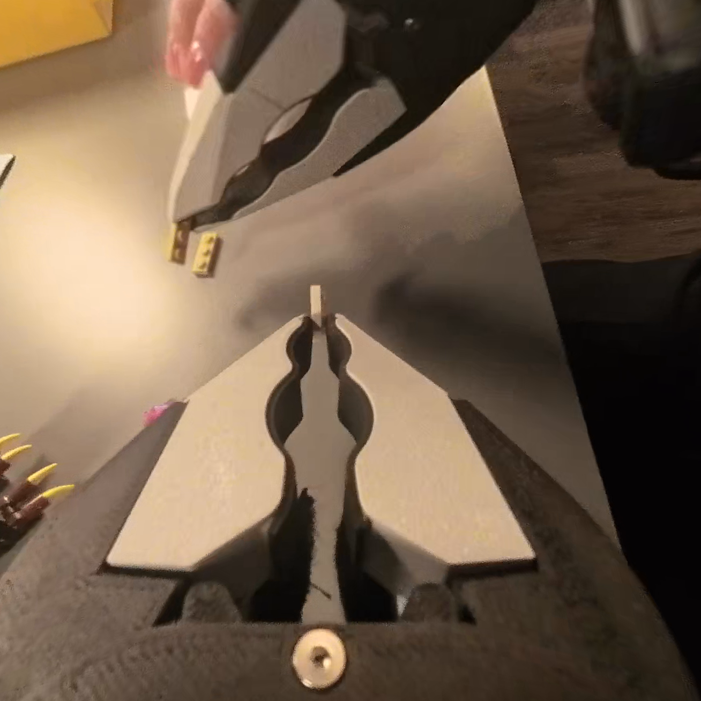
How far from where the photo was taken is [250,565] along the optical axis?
0.217ft

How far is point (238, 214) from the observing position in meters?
0.183

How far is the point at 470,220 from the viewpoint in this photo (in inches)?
8.38

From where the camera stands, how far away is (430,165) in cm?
23.2

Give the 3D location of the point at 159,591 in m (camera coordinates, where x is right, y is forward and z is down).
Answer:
(-0.027, 0.058, 0.034)

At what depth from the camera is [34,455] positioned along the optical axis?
17.9 centimetres

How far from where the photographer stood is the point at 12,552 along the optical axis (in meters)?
0.161

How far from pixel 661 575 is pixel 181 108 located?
372mm

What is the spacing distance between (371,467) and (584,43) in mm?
1651

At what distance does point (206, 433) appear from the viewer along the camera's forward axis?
0.085 metres

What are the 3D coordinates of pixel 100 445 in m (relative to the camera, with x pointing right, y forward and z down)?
(-0.108, 0.179, 0.041)

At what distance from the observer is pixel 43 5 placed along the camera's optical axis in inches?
11.89

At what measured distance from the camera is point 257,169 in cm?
17.7

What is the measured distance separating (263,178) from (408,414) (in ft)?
0.417

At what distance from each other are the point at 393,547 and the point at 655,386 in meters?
0.226

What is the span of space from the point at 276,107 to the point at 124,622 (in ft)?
0.493

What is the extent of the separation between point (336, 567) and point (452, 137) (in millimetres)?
219

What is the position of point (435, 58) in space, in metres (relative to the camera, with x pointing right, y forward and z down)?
(0.029, 0.157, -0.102)
